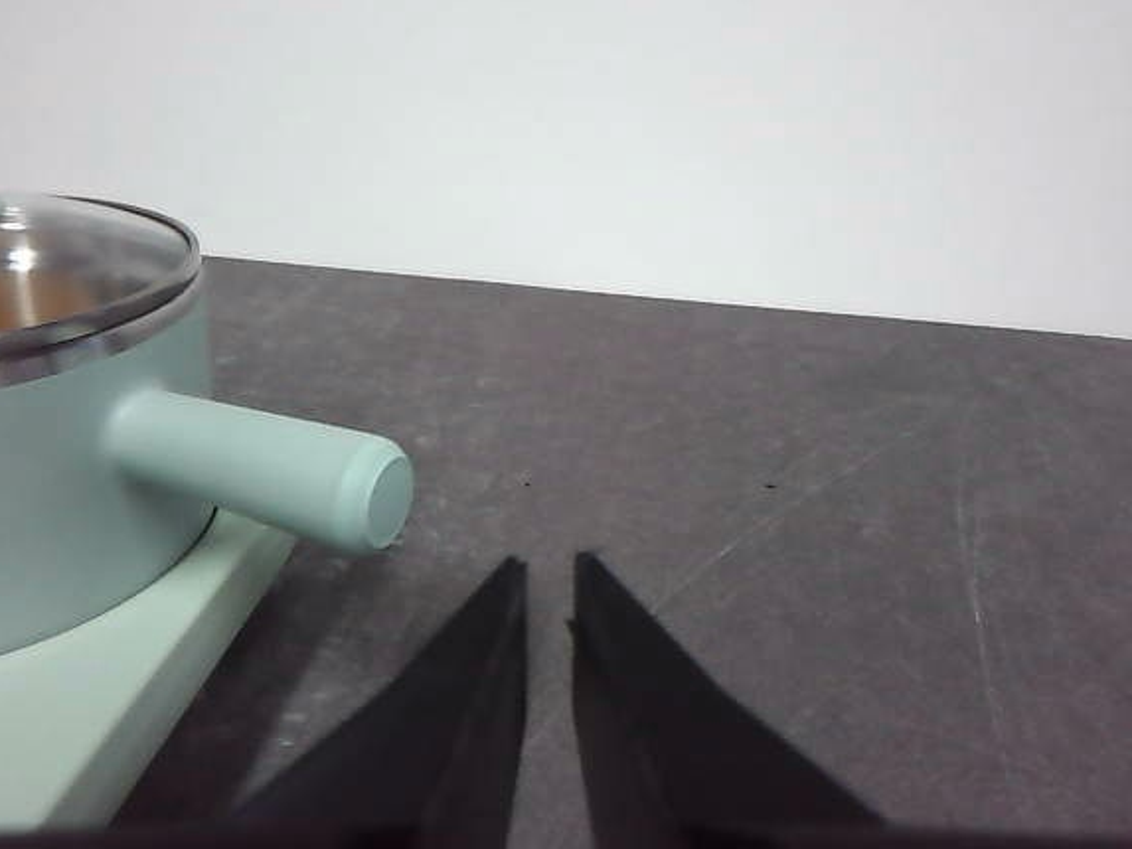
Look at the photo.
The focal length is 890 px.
(1) Can you tell how far the pot handle is from the camera? No need to be exact.
Solution: 226 mm
(2) Please work out how wide the pot handle is. No need to be exact.
Solution: 28 mm
(3) How long is the pot handle? No need to be exact.
Solution: 87 mm
